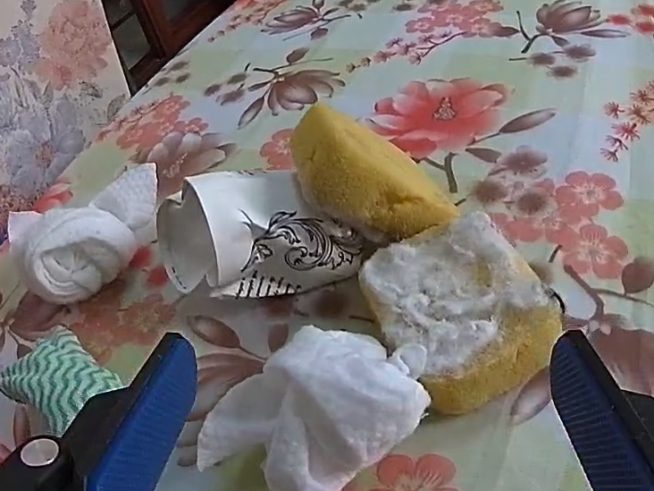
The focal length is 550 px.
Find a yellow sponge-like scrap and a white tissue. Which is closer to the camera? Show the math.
Yellow sponge-like scrap: at (351, 169), depth ≈ 19.6 cm
White tissue: at (331, 402), depth ≈ 14.8 cm
Compare the depths: 14.8 < 19.6
Closer: white tissue
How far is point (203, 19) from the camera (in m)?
2.052
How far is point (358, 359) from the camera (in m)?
0.152
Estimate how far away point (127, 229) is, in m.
0.259
